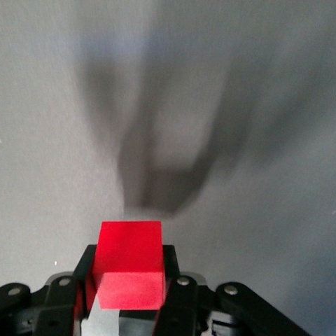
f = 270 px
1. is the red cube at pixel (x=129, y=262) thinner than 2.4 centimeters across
nope
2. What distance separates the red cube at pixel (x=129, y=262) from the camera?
13.3 centimeters
